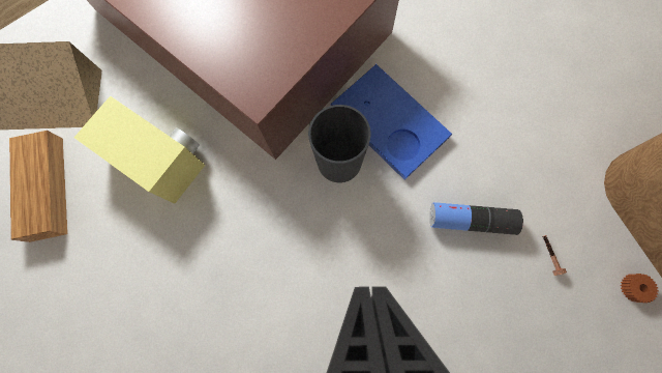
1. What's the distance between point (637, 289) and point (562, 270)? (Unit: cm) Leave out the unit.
5.8
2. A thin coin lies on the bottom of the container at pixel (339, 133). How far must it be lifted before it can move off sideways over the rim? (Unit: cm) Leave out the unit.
6.3
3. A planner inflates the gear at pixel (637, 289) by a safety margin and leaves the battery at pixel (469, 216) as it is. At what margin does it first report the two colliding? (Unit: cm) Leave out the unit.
9.2
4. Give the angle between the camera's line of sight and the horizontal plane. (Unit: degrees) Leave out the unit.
76
